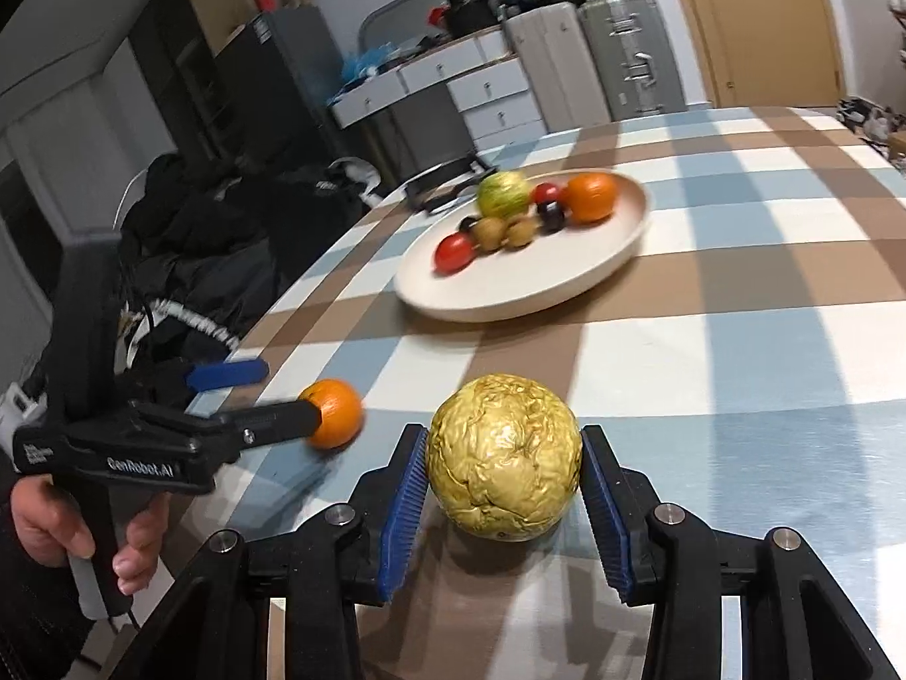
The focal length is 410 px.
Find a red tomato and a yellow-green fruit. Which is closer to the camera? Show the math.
Red tomato: at (455, 251), depth ≈ 31.0 cm
Yellow-green fruit: at (503, 452), depth ≈ 10.3 cm
Compare the depths: 10.3 < 31.0
Closer: yellow-green fruit
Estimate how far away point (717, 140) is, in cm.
37.3
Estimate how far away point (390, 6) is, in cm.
165.8
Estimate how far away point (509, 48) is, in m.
1.49
